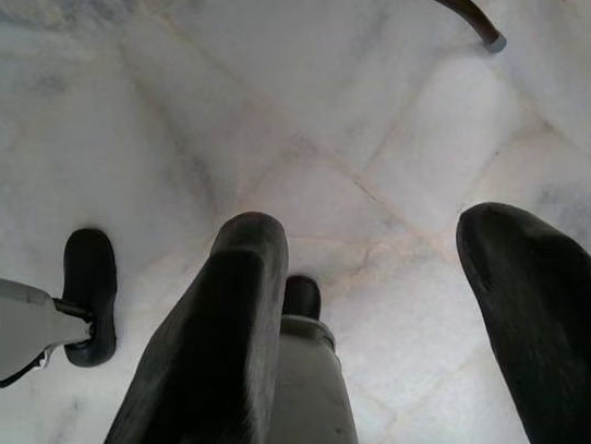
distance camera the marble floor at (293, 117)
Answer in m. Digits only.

0.63

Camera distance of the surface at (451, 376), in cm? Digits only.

64

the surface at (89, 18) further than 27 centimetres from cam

Yes

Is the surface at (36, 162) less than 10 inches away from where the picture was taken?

No

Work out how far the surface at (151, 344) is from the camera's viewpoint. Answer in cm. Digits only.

7

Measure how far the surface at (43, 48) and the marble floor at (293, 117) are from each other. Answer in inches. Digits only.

15

